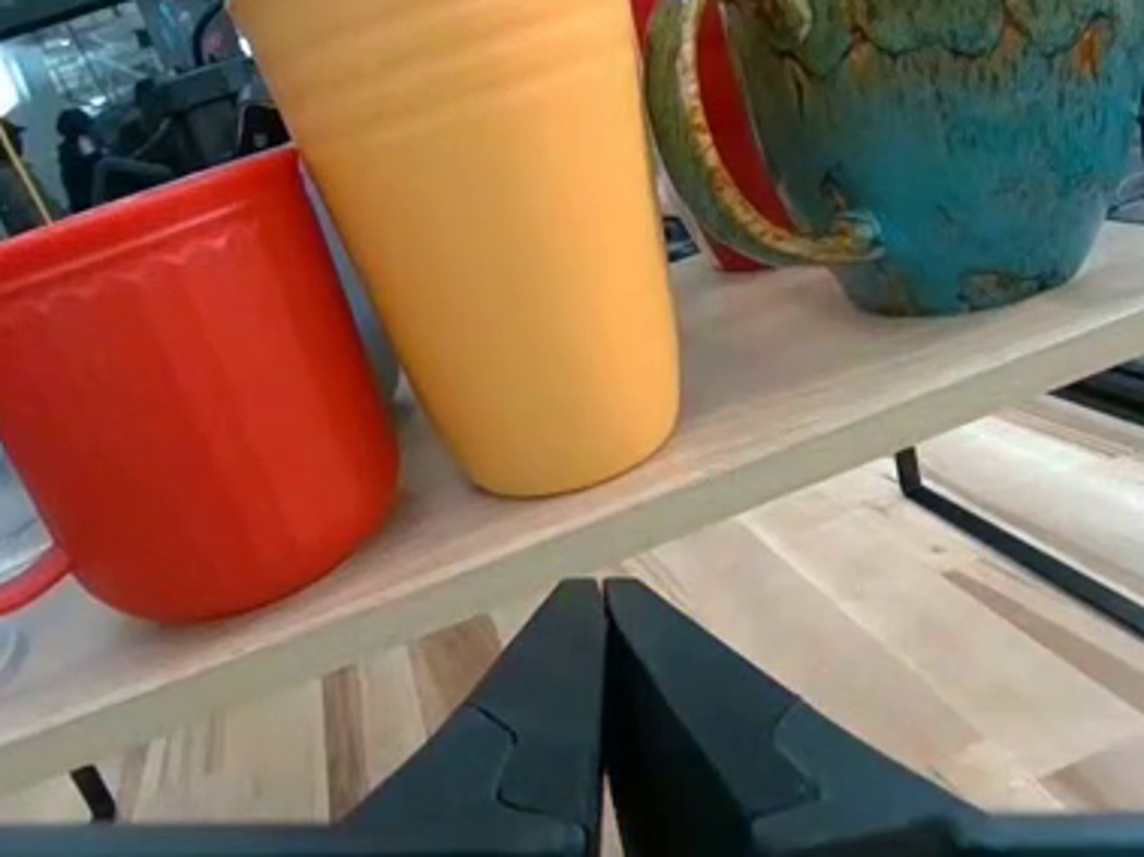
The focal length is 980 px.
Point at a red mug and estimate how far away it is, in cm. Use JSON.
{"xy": [146, 327], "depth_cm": 18.6}
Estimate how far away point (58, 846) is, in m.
0.034
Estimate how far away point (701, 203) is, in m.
0.220
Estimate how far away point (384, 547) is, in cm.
22.8
